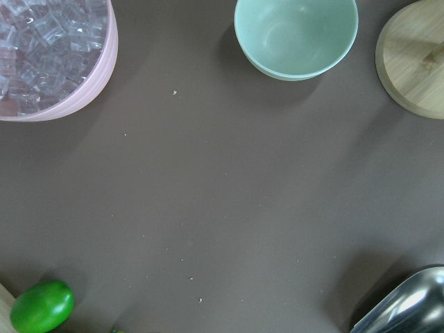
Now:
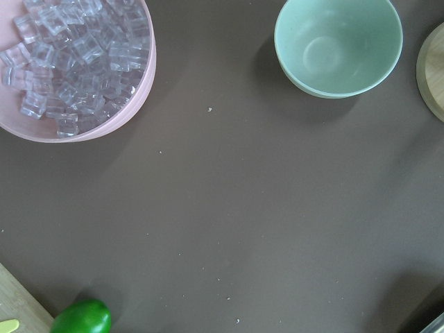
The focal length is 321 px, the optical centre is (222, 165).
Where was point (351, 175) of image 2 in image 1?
[311, 156]
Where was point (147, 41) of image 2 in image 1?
[107, 20]
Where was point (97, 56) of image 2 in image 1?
[59, 37]
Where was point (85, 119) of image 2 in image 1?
[47, 100]
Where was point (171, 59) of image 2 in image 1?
[137, 43]
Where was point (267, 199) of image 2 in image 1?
[230, 180]
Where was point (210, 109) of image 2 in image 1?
[175, 92]
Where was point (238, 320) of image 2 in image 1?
[200, 300]
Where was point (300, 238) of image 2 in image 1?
[261, 219]
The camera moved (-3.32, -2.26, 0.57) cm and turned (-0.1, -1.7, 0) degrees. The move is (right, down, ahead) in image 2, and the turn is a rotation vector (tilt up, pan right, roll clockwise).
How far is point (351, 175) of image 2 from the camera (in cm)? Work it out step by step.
Same point in image 1: (311, 156)
Lens distortion: small
Without the rotation = (311, 156) rotated by (0.1, 1.7, 0) degrees = (321, 155)
Disparity in x = 321 - 351 = -30 px
Pixels from centre = 321 - 222 = 99 px
Depth = (focal length * move right - pixels from centre * move ahead) / disparity = (321 * (-3.32) - 99 * 0.57) / (-30) = (-1065.72 - 56.43) / (-30) = -1122.15 / (-30) = 37.4 cm
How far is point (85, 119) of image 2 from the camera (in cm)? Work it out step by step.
Same point in image 1: (47, 100)
Lens distortion: small
Without the rotation = (47, 100) rotated by (0.1, 1.7, 0) degrees = (59, 100)
Disparity in x = 59 - 85 = -26 px
Pixels from centre = 59 - 222 = -163 px
Depth = (focal length * move right - pixels from centre * move ahead) / disparity = (321 * (-3.32) - (-163) * 0.57) / (-26) = (-1065.72 - (-92.91)) / (-26) = -972.81 / (-26) = 37.4 cm
